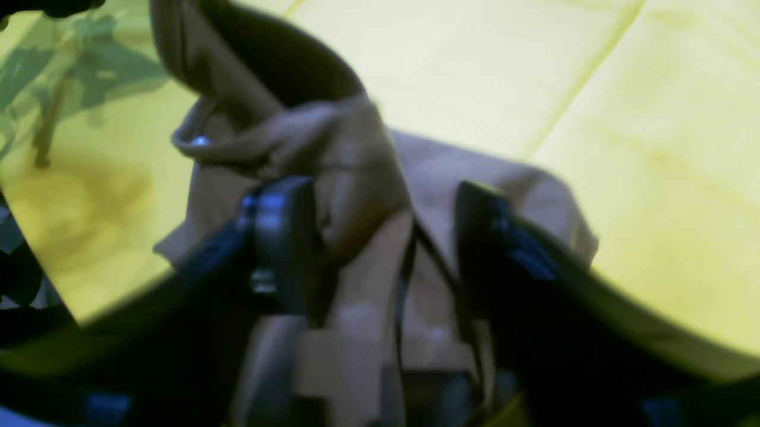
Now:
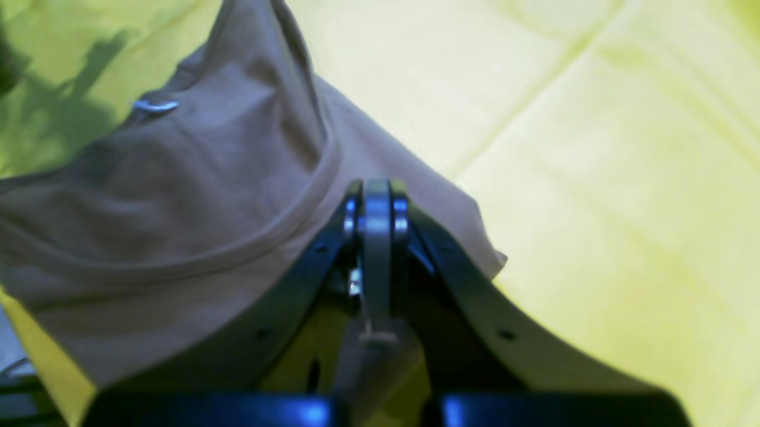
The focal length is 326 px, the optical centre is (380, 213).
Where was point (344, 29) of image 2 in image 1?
[384, 56]
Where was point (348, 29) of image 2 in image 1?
[388, 56]
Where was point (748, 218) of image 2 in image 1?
out of view
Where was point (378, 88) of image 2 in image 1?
[425, 104]
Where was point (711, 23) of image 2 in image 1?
out of view
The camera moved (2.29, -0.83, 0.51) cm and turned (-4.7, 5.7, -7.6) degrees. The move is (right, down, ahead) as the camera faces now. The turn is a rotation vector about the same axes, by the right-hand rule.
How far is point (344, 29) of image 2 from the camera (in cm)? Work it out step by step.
In image 1: (384, 56)
Lens distortion: small
With the camera's turn undone = (384, 56) rotated by (4.7, -5.7, 7.6) degrees = (375, 21)
Parallax in x = 375 - 344 = 31 px
Pixels from centre = 375 - 380 = -5 px
Depth = (focal length × move right - pixels from centre × move ahead) / parallax = (326 × 2.29 - (-5) × 0.51) / 31 = (746.54 - (-2.55)) / 31 = 749.09 / 31 = 24.2 cm
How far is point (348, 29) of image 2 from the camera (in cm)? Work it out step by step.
In image 1: (388, 56)
Lens distortion: small
With the camera's turn undone = (388, 56) rotated by (4.7, -5.7, 7.6) degrees = (379, 22)
Parallax in x = 379 - 348 = 31 px
Pixels from centre = 379 - 380 = -1 px
Depth = (focal length × move right - pixels from centre × move ahead) / parallax = (326 × 2.29 - (-1) × 0.51) / 31 = (746.54 - (-0.51)) / 31 = 747.05 / 31 = 24.1 cm
